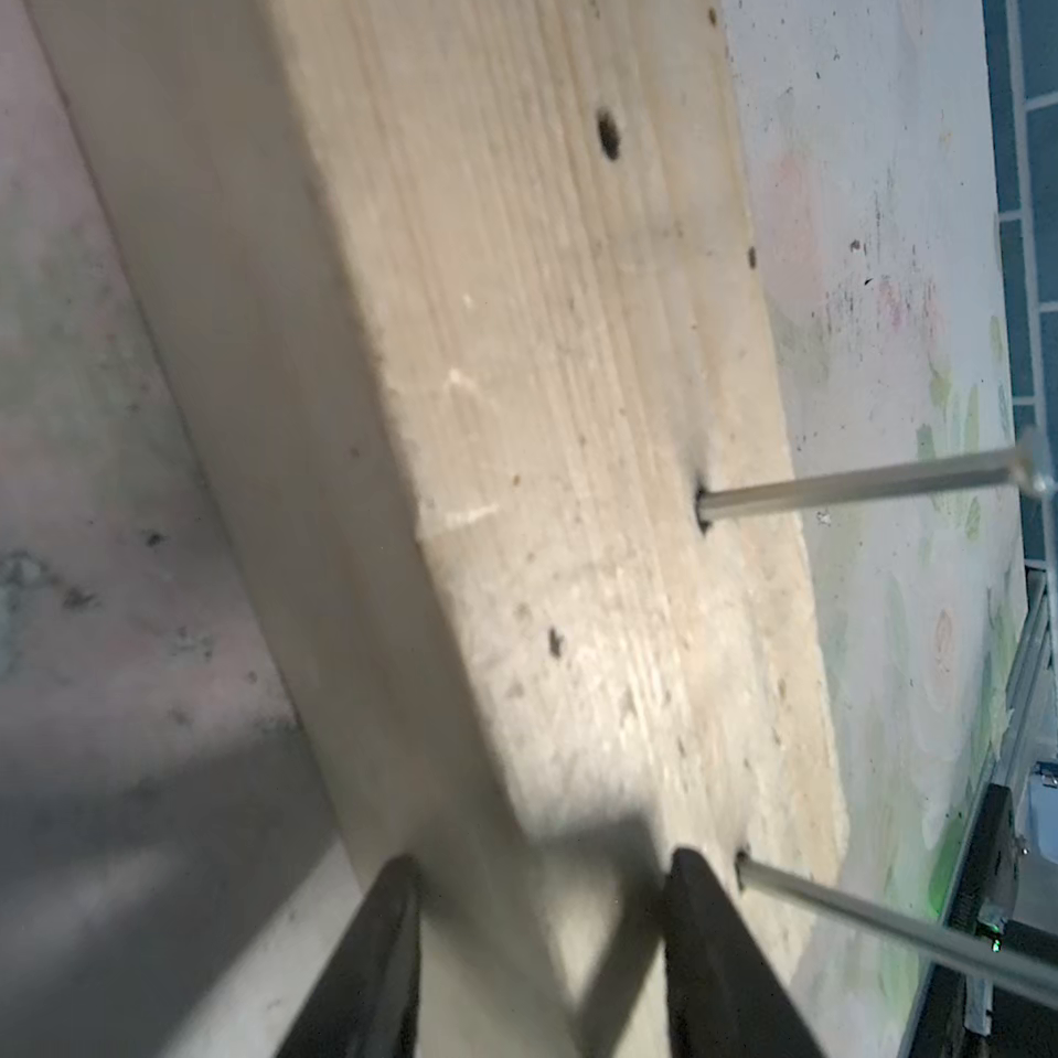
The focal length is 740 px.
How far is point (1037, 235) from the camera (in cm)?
50.2
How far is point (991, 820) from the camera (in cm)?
40.3
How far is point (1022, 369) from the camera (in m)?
0.535
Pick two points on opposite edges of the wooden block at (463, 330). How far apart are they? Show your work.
Real size ≈ 8.5 cm
Endpoints: (191, 433), (747, 223)
Size in pixels = √((747 - 191)² + (433 - 223)²) = 594 px
